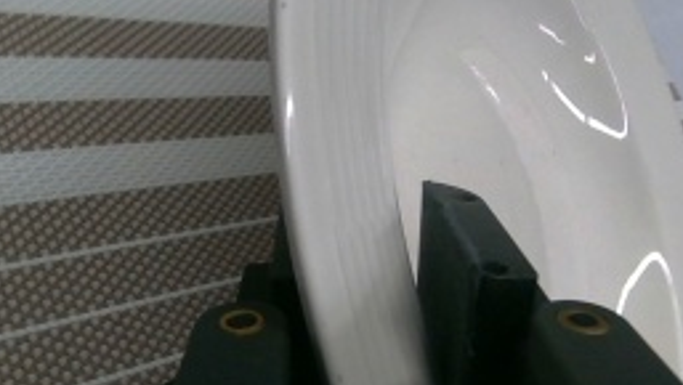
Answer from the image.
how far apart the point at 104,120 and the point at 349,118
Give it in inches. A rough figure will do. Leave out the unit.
3
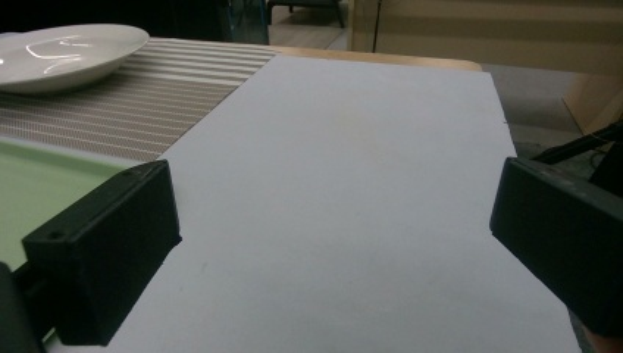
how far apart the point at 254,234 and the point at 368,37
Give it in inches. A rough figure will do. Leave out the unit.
56
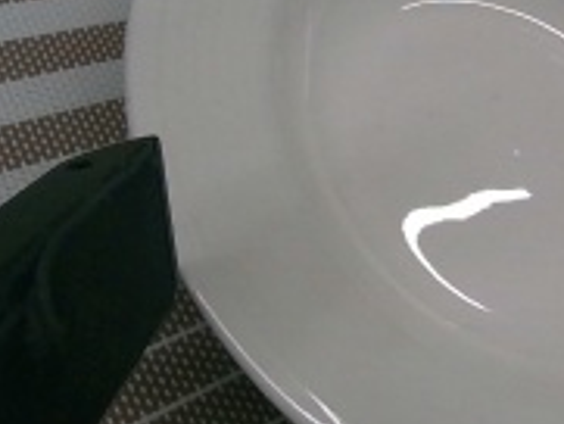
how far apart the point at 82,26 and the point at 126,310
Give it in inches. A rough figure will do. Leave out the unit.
5
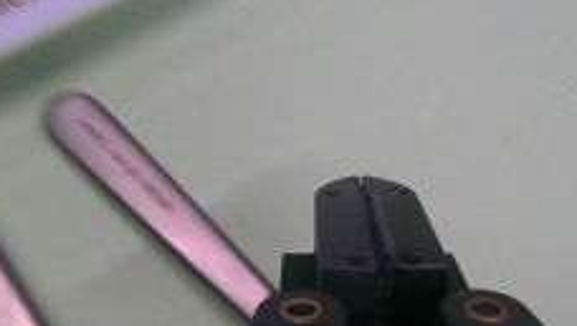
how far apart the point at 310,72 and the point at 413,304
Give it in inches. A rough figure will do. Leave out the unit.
3
